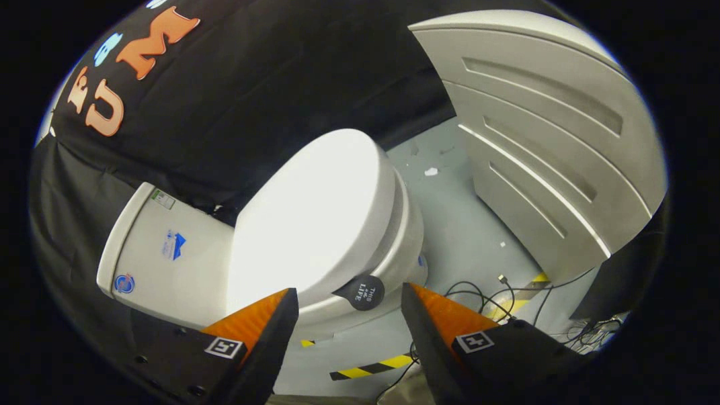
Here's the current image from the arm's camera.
How far into the scene is pixel (335, 40), counting from the camera? Measure in centimetres. 68.9 centimeters
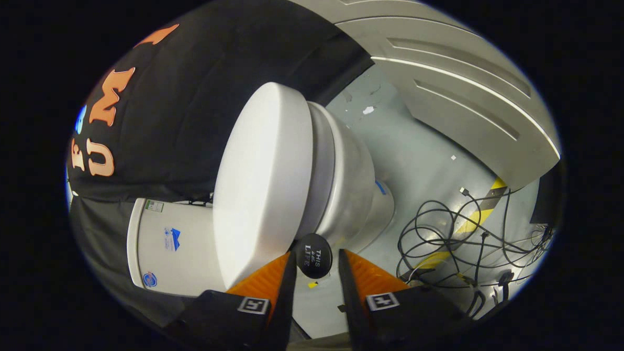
How far into the scene is pixel (422, 192), counting from the camera? Measure in centimetres. 40.1 centimeters
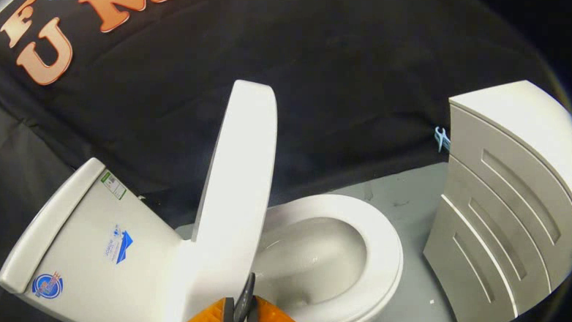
How far into the scene is pixel (389, 195), counting from the camera? Measure in centimetres. 115.9 centimeters
